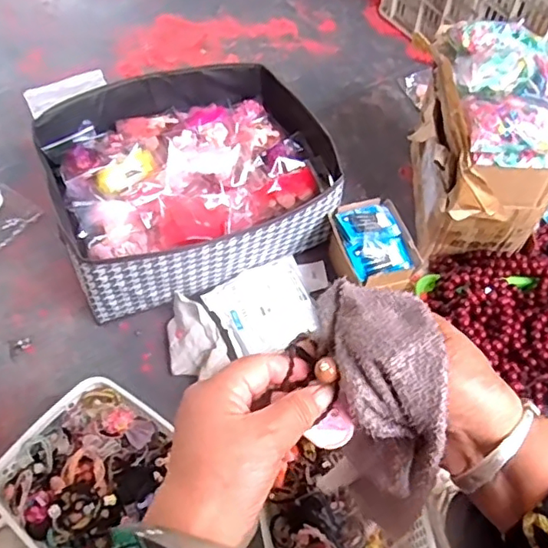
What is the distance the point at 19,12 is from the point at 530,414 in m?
1.474

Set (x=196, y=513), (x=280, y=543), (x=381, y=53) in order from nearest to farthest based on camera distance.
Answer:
(x=196, y=513)
(x=280, y=543)
(x=381, y=53)

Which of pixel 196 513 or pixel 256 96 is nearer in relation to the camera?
pixel 196 513

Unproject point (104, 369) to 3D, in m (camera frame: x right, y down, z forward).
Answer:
(-0.257, 0.145, 0.885)

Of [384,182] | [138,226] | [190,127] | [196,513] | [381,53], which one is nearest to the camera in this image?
[196,513]

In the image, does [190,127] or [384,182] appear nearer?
[190,127]

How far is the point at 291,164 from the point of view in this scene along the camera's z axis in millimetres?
954

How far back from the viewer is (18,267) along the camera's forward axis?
0.963 meters

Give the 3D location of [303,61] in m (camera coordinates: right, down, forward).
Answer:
(0.067, -0.482, 1.302)

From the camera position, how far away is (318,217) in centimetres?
87.7

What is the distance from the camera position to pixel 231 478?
0.278 meters

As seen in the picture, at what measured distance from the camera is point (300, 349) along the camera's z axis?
0.351 metres

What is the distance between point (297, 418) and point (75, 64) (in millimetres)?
1183

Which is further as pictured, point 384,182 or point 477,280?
point 384,182

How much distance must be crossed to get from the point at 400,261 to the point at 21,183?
2.246 ft

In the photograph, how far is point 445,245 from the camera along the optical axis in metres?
0.932

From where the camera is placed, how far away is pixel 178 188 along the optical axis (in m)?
0.886

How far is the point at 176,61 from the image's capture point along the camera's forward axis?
1.257 m

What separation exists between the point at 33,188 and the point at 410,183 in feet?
2.274

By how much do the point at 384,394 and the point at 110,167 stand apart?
703mm

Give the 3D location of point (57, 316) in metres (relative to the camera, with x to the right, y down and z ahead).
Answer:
(-0.340, 0.067, 0.919)

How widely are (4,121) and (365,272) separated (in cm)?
79.4

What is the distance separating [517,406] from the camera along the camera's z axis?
1.025 feet
